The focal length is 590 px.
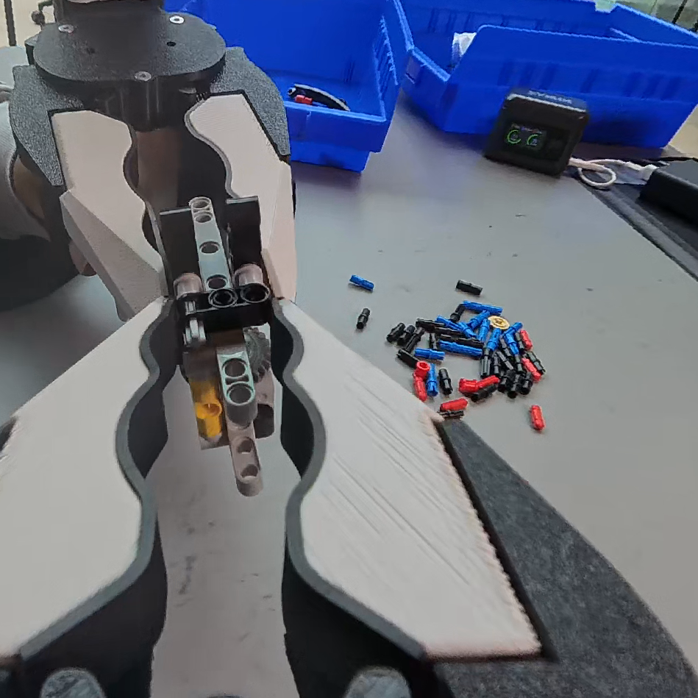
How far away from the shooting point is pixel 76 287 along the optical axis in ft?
1.070

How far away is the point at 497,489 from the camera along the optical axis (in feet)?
0.290

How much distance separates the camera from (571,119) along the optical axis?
1.914 ft

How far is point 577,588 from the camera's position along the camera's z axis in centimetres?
7.6

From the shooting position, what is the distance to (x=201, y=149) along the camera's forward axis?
7.78 inches

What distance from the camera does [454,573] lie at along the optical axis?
7.5 centimetres

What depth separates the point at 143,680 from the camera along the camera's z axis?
0.179 m

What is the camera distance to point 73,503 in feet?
0.241
